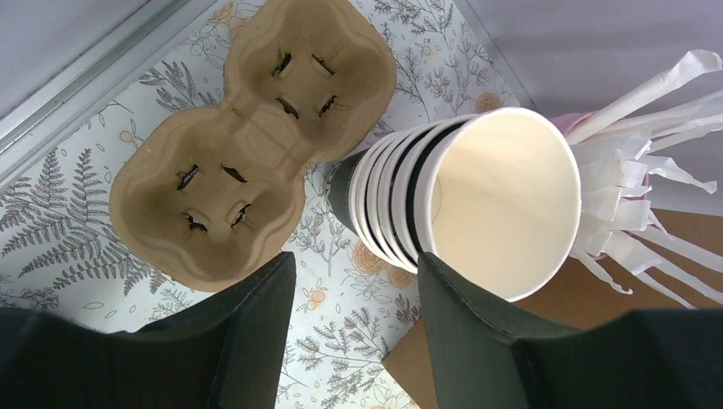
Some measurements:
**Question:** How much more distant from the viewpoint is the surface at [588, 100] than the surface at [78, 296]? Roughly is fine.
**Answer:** 108mm.

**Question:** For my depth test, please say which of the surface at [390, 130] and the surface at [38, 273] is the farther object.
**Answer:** The surface at [390, 130].

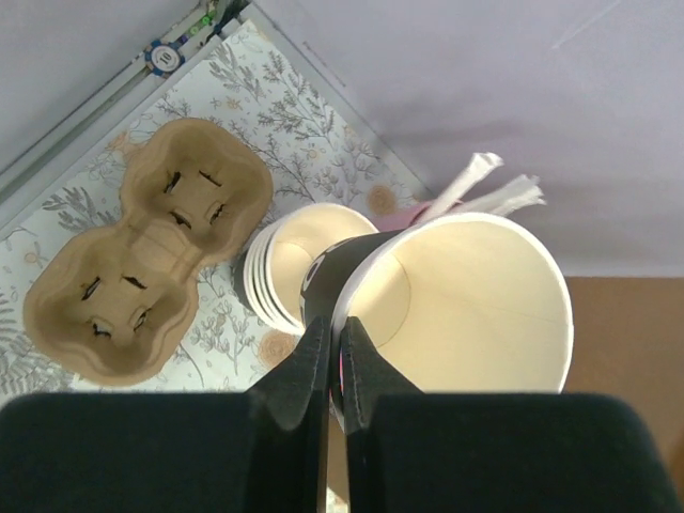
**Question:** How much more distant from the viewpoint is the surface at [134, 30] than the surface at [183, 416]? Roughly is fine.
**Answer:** 374mm.

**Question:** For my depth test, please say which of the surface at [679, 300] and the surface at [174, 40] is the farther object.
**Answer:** The surface at [174, 40].

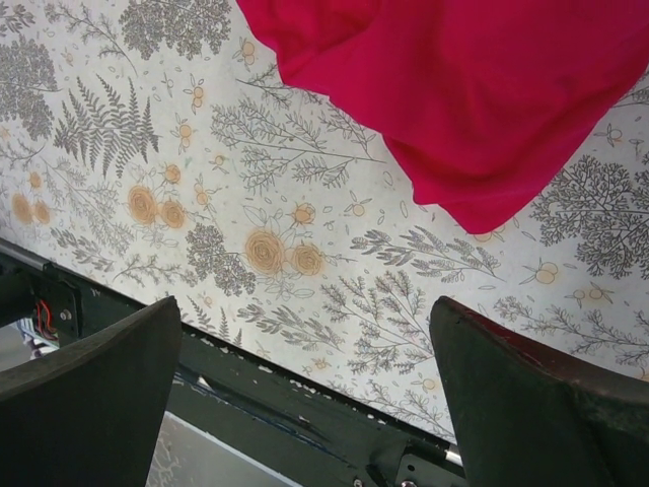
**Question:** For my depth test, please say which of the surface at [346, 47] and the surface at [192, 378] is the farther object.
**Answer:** The surface at [192, 378].

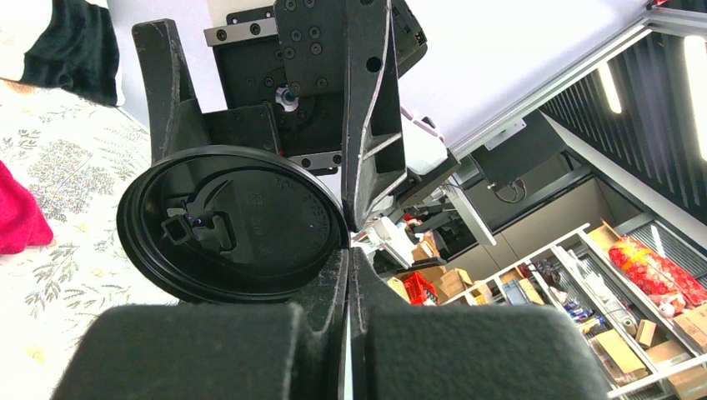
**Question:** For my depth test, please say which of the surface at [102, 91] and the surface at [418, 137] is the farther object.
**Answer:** The surface at [102, 91].

